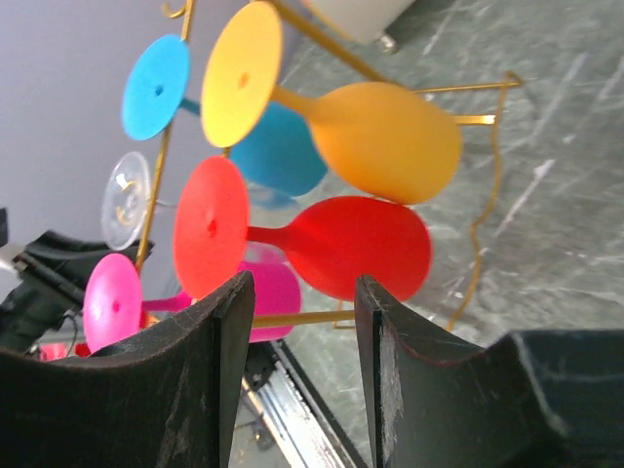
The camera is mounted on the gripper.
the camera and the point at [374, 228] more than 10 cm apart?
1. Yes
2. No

1

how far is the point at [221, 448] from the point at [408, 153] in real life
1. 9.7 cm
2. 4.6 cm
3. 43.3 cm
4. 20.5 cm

4

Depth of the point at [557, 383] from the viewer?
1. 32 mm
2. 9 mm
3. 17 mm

1

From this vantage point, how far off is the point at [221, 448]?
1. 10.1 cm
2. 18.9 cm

1

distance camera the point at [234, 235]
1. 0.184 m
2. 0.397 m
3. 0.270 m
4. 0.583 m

1

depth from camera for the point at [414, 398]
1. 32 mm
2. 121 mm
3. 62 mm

3

